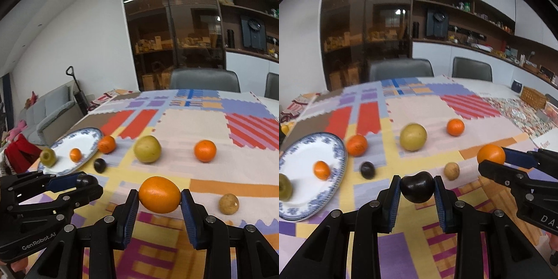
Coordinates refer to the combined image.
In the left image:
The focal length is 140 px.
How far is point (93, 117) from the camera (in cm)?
49.8
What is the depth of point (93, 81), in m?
1.616
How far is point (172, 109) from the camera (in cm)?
43.3
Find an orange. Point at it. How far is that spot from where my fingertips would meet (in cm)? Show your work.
Where the fingertips would meet: at (160, 194), depth: about 12.9 cm
Orange: at (159, 195), depth: about 10.3 cm
Ahead = object depth - fingertip depth = 10.3 - 12.9 = -2.6 cm
Right of the fingertips: about -0.1 cm
Down from the fingertips: about -0.7 cm
Total distance = sqrt(ahead^2 + right^2 + down^2) = sqrt((-2.6)^2 + (-0.1)^2 + (-0.7)^2) = 2.7 cm
